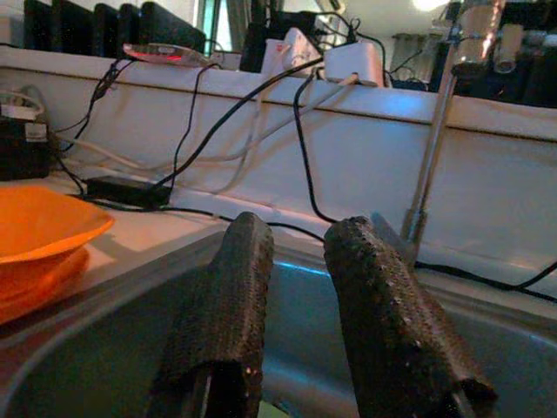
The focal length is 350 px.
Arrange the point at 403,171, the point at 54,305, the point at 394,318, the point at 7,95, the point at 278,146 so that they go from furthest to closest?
the point at 7,95 > the point at 278,146 > the point at 403,171 > the point at 54,305 > the point at 394,318

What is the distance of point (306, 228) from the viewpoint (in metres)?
0.535

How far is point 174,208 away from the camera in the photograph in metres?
0.576

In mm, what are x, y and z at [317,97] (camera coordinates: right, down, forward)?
(54, -146, 478)

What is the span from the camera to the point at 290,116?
0.494m

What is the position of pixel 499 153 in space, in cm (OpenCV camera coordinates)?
(27.9, -6.4, 43.8)

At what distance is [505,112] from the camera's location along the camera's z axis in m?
0.414

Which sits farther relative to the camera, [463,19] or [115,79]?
[115,79]

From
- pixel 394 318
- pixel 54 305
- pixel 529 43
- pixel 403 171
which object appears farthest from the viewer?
pixel 403 171

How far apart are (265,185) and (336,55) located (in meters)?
0.215

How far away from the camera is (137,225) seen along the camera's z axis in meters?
0.509

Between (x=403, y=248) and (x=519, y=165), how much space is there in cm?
18.1

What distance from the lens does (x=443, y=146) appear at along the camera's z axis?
0.456 m

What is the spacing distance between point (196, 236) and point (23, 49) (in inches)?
22.18

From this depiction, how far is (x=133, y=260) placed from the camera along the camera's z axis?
1.311 feet

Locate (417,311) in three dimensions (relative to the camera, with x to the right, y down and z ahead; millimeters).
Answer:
(25, 19, 63)

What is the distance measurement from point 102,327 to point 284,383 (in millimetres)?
258

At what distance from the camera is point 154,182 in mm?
620

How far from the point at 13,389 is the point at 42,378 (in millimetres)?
23

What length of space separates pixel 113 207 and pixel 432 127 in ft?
1.584

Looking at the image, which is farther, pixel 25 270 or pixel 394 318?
pixel 25 270

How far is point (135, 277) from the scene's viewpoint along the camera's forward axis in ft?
1.186

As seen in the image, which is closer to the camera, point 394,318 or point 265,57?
point 394,318
